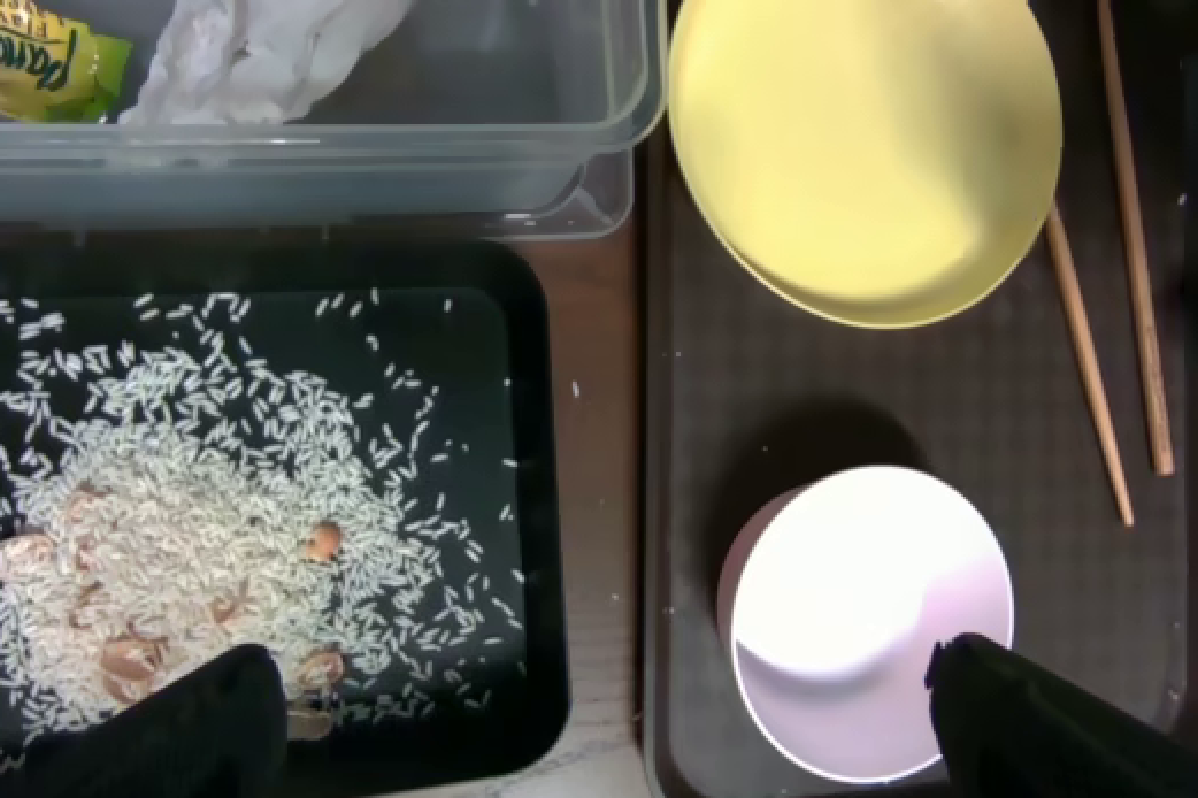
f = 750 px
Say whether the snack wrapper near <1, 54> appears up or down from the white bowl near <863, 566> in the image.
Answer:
up
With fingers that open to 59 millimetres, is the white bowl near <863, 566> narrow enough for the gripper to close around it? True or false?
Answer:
false
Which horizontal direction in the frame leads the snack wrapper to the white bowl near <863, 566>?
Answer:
right
